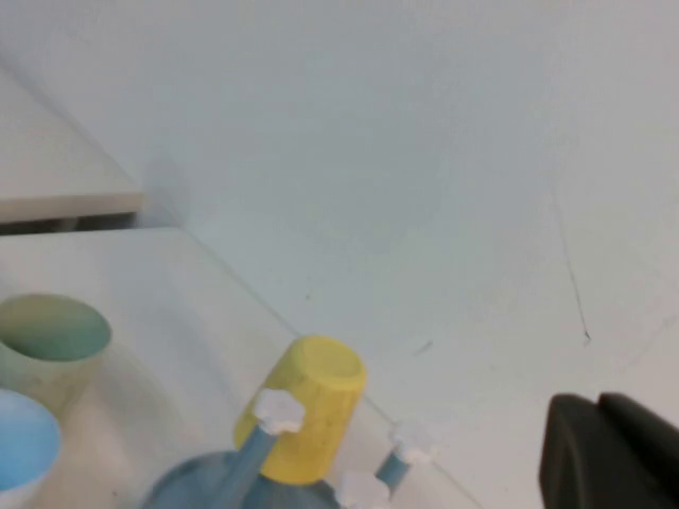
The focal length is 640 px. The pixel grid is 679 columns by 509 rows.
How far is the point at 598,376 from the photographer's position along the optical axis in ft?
1.720

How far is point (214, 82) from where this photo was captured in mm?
748

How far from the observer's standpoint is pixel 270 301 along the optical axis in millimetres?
748

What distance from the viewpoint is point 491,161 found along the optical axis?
21.74 inches

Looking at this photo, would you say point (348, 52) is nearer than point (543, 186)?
No

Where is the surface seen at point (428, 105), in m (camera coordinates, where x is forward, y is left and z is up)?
(0.585, -0.082, 0.148)

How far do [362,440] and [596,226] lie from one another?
0.907 feet

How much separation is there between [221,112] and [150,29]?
15.8cm

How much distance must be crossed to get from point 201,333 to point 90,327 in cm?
17.8

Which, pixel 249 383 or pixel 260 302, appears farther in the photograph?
pixel 260 302

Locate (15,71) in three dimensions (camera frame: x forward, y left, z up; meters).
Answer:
(1.009, 0.500, 0.306)

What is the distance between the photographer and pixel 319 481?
19.28 inches

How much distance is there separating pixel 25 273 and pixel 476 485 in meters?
0.468

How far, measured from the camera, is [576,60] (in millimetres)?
496

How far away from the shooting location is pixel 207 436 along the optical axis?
52.2 centimetres

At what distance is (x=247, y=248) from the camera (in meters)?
0.762

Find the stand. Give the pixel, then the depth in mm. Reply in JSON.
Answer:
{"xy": [196, 483], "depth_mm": 461}

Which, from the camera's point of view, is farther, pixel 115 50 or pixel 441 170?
pixel 115 50

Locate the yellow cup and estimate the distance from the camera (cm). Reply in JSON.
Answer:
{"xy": [313, 407], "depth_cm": 42.4}
